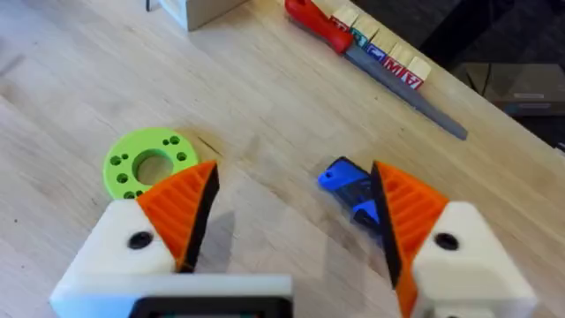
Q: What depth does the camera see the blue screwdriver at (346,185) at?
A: 34.4cm
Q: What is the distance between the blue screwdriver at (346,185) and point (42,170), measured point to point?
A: 30.2cm
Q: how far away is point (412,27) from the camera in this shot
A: 171.9cm
